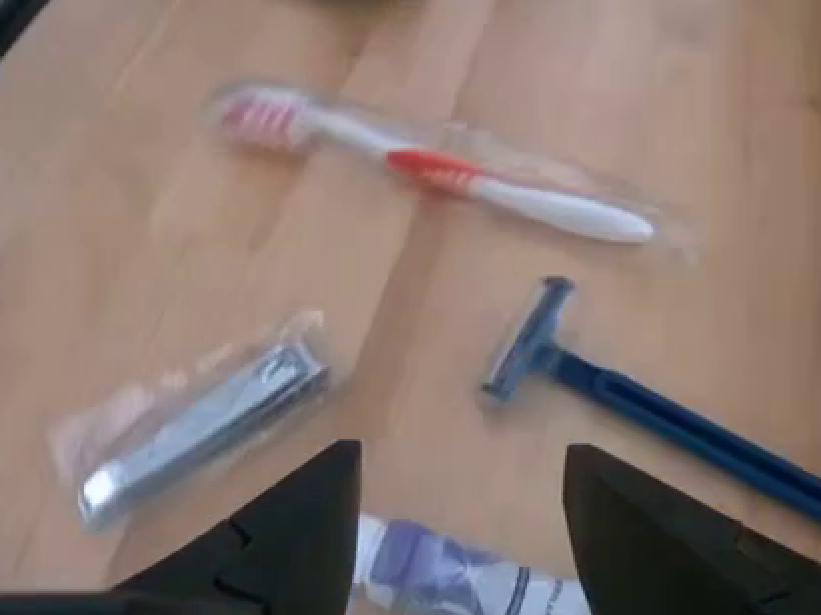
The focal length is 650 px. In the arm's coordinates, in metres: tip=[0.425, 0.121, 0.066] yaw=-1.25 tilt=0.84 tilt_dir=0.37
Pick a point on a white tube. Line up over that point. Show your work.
White tube: pixel (468, 590)
Where the gripper would land: (469, 537)
Error right in the picture ~ -0.001 m
Error up in the picture ~ -0.012 m
Picture right, in the arm's axes = (cos(yaw), sin(yaw)) = (cos(-1.25), sin(-1.25)) = (0.315, -0.949)
Picture up, in the arm's axes = (-sin(yaw), cos(yaw)) = (0.949, 0.315)
Move = error right * picture right + error up * picture up = -0.001 * (0.315, -0.949) + (-0.012) * (0.949, 0.315) = (-0.012, -0.003) m
Target = tip + move = (0.425, 0.121) + (-0.012, -0.003) = (0.413, 0.118) m
Length of the move = sqrt((-0.012)**2 + (-0.003)**2) = 0.012 m
Lined up before moving (within 0.02 m)? 0.012 < 0.02, so yes
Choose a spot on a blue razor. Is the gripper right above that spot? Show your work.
Blue razor: pixel (682, 424)
Where the gripper would land: (469, 537)
Error right in the picture ~ 0.062 m
Error up in the picture ~ 0.033 m
Picture right, in the arm's axes = (cos(yaw), sin(yaw)) = (cos(-1.25), sin(-1.25)) = (0.315, -0.949)
Picture up, in the arm's axes = (-sin(yaw), cos(yaw)) = (0.949, 0.315)
Move = error right * picture right + error up * picture up = 0.062 * (0.315, -0.949) + 0.033 * (0.949, 0.315) = (0.051, -0.048) m
Target = tip + move = (0.425, 0.121) + (0.051, -0.048) = (0.476, 0.073) m
Length of the move = sqrt(0.051**2 + (-0.048)**2) = 0.070 m
Lined up (within 0.02 m)? 0.070 >= 0.02, so no
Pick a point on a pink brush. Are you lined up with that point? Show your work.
Pink brush: pixel (430, 170)
Where the gripper would land: (469, 537)
Error right in the picture ~ -0.009 m
Error up in the picture ~ 0.128 m
Picture right, in the arm's axes = (cos(yaw), sin(yaw)) = (cos(-1.25), sin(-1.25)) = (0.315, -0.949)
Picture up, in the arm's axes = (-sin(yaw), cos(yaw)) = (0.949, 0.315)
Move = error right * picture right + error up * picture up = -0.009 * (0.315, -0.949) + 0.128 * (0.949, 0.315) = (0.119, 0.049) m
Target = tip + move = (0.425, 0.121) + (0.119, 0.049) = (0.544, 0.170) m
Length of the move = sqrt(0.119**2 + 0.049**2) = 0.129 m
Lined up (within 0.02 m)? 0.129 >= 0.02, so no
